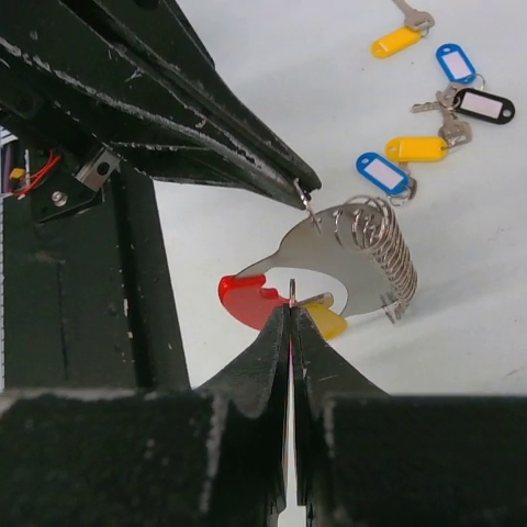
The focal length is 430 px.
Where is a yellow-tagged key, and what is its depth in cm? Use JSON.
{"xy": [403, 148], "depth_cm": 34.5}
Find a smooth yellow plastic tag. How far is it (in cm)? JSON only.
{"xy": [401, 38], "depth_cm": 38.2}
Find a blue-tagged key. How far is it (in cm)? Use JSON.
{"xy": [455, 60], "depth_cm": 36.2}
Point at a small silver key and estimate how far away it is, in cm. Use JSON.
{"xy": [417, 21], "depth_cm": 38.2}
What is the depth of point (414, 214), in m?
0.33
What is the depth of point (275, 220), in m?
0.36
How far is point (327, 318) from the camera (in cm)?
16.8
